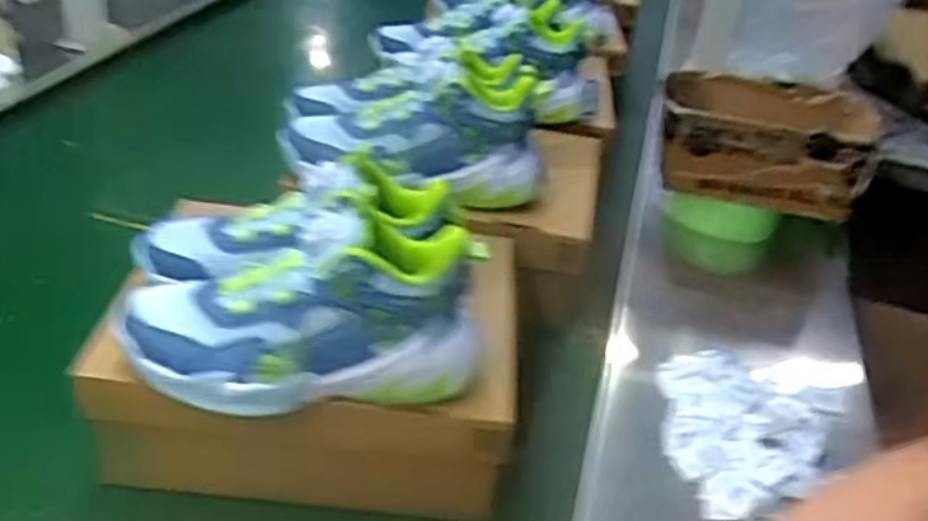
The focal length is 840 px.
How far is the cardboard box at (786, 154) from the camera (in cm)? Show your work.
Endpoints: (662, 135), (876, 159)
Actual size: about 26.1 cm
Apparent size = sqrt((876 - 662)^2 + (159 - 135)^2) = 215 px
Distance = focal length * actual size / apparent size = 840 * 26.1 / 215 = 102.0 cm
